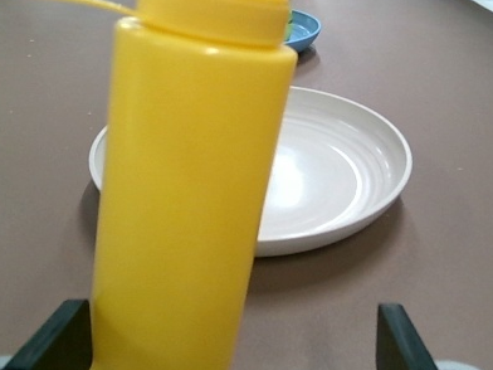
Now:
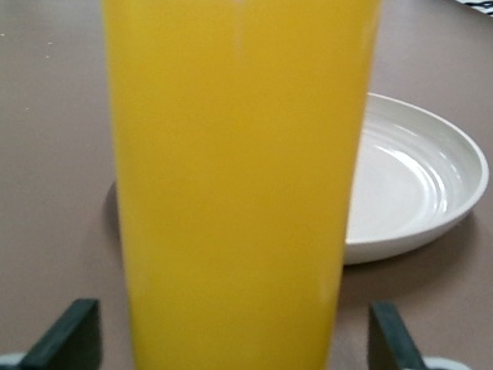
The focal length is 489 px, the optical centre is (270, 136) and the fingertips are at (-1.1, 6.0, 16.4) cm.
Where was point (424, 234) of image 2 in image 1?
[351, 226]
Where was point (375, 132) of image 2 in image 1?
[325, 128]
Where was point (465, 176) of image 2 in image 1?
[394, 171]
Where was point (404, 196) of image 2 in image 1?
[341, 190]
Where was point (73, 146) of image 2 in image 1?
[53, 148]
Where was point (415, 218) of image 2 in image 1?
[347, 210]
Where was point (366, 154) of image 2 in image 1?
[315, 149]
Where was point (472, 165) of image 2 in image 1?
[400, 160]
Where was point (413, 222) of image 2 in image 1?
[344, 214]
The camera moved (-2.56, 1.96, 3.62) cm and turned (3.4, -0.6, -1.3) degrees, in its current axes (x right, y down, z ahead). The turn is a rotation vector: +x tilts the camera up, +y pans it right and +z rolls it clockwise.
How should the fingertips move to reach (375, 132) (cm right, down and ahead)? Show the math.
Match in image 1: (325, 128)
Lens distortion: small
Corrected for the turn = (325, 128) rotated by (-3.4, 0.6, 1.3) degrees = (330, 158)
Parallax in x = 330 - 375 = -45 px
Pixels from centre = 330 - 270 = 60 px
Depth = (focal length × move right - pixels from centre × move ahead) / parallax = (489 × (-2.56) - 60 × 3.62) / (-45) = (-1251.84 - 217.2) / (-45) = -1469.04 / (-45) = 32.6 cm
Right of the camera = (x - centre x) × depth / focal length = (375 - 270) × 32.6 / 489 = 7.0 cm
Down from the camera = (y - centre y) × depth / focal length = (132 - 136) × 32.6 / 489 = -0.3 cm
From the fingertips = (right, down, depth) - fingertips = (7.0, -0.3, 32.6) - (-1.1, 6.0, 16.4) = (8.1, -6.3, 16.2) cm
If I closed now, would that point be between the fingertips? no
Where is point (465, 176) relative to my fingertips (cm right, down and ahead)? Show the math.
Match in image 1: (394, 171)
Lens distortion: small
Corrected for the turn = (394, 171) rotated by (-3.4, 0.6, 1.3) degrees = (399, 203)
Parallax in x = 399 - 465 = -66 px
Pixels from centre = 399 - 270 = 129 px
Depth = (focal length × move right - pixels from centre × move ahead) / parallax = (489 × (-2.56) - 129 × 3.62) / (-66) = (-1251.84 - 466.98) / (-66) = -1718.82 / (-66) = 26.0 cm
Right of the camera = (x - centre x) × depth / focal length = (465 - 270) × 26.0 / 489 = 10.4 cm
Down from the camera = (y - centre y) × depth / focal length = (176 - 136) × 26.0 / 489 = 2.1 cm
From the fingertips = (right, down, depth) - fingertips = (10.4, 2.1, 26.0) - (-1.1, 6.0, 16.4) = (11.5, -3.9, 9.6) cm
If I closed now, would that point be between the fingertips? no
